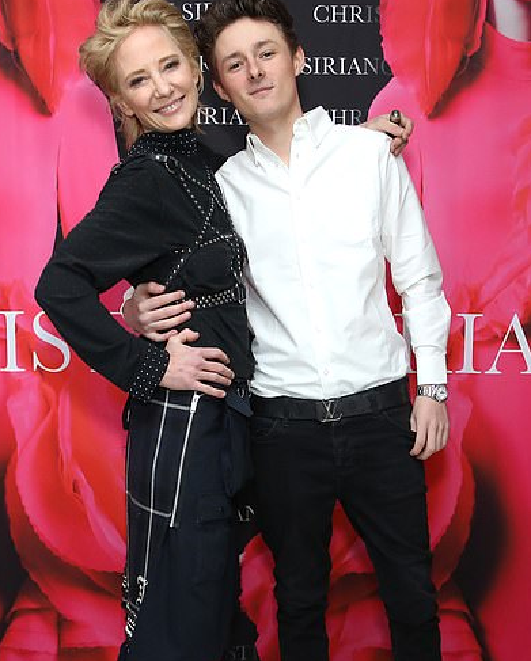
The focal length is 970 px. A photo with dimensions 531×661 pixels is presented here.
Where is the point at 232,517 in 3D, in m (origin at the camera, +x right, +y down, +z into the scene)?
(-0.06, 0.37, 1.91)

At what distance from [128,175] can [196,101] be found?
238 millimetres

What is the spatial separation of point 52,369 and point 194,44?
1.00 m

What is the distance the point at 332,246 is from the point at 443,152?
0.61m

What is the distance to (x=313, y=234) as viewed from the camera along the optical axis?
6.91 feet

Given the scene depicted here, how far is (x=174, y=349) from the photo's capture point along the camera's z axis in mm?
1859

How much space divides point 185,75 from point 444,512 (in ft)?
4.52

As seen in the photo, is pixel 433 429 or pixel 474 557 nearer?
pixel 433 429

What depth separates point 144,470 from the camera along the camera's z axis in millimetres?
1858

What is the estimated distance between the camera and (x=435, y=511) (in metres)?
2.62

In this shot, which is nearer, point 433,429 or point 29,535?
point 433,429

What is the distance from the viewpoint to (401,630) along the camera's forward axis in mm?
2146

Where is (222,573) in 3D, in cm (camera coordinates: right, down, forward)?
(-8, 47, 184)

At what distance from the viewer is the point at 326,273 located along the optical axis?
83.1 inches

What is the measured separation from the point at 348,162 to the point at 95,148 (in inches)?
28.7

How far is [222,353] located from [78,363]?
2.64 feet

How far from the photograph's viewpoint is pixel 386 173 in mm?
2165

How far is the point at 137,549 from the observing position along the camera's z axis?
1.86 metres

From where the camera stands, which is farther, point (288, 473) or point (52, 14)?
point (52, 14)

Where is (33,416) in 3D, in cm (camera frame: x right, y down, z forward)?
(-63, 23, 260)

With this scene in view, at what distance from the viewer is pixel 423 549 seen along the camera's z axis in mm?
2148
